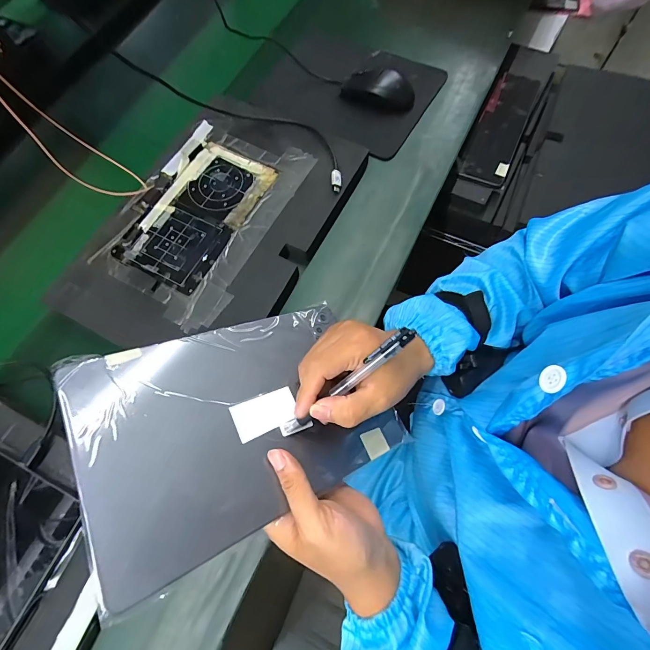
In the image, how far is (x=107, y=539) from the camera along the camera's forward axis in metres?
0.213

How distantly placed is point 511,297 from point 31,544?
529 mm

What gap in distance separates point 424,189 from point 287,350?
0.309 meters

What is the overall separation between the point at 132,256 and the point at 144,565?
34.3 centimetres

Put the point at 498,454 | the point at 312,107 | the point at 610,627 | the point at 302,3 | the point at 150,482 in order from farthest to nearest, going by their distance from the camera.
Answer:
the point at 302,3, the point at 312,107, the point at 498,454, the point at 150,482, the point at 610,627

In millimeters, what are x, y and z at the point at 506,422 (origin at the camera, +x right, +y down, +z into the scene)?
(154, 82, 285)

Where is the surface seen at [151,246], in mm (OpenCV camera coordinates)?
(-221, -100, 430)

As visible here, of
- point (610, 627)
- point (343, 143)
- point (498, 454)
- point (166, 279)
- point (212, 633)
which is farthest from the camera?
point (343, 143)

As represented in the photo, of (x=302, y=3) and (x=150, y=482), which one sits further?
(x=302, y=3)

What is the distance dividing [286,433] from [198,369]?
0.093m

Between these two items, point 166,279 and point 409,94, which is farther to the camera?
point 409,94

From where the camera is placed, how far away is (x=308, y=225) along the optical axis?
0.434m

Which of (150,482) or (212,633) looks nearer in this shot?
(150,482)

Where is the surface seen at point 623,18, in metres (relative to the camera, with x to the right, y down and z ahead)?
(0.872, -0.894, 0.987)

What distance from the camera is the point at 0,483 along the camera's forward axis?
1.093 feet

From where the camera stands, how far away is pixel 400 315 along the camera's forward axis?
351 mm

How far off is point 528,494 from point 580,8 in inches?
40.33

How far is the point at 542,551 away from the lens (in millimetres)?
229

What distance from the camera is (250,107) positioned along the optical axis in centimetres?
50.6

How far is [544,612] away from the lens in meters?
0.198

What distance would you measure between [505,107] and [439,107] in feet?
0.562

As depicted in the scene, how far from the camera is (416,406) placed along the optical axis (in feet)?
1.422

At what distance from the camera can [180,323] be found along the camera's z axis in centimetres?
39.1
